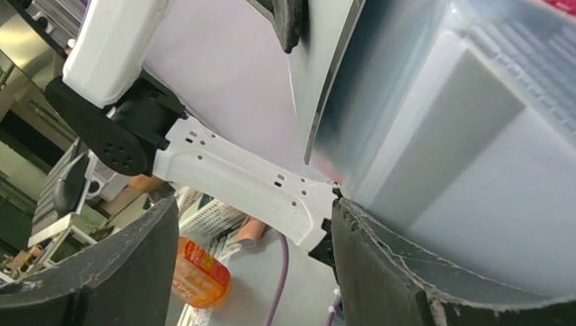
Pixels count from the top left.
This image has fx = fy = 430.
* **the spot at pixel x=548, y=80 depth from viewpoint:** 2.8 inches
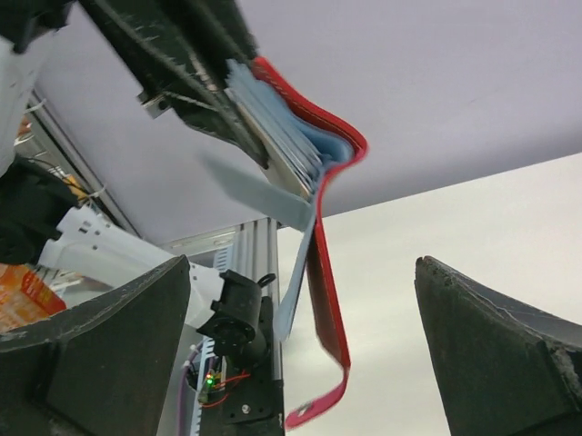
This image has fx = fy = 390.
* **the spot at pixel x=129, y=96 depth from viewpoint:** 25.8 inches
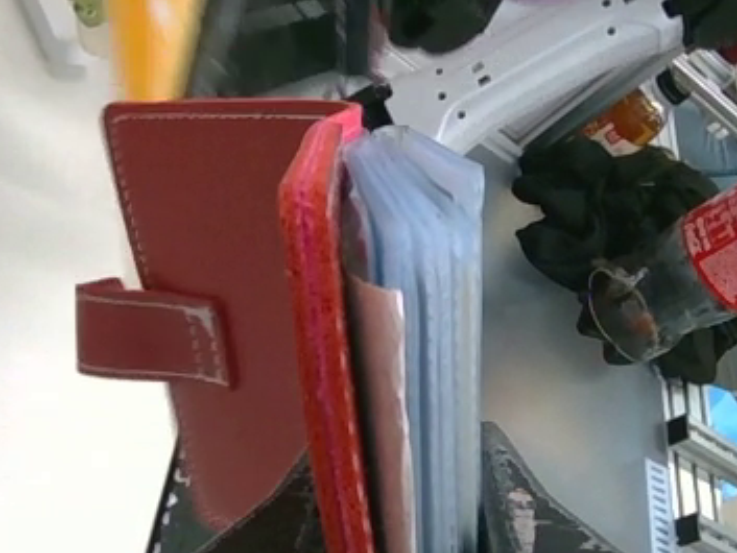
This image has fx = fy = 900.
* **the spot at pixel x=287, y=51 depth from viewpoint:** 10.9 inches
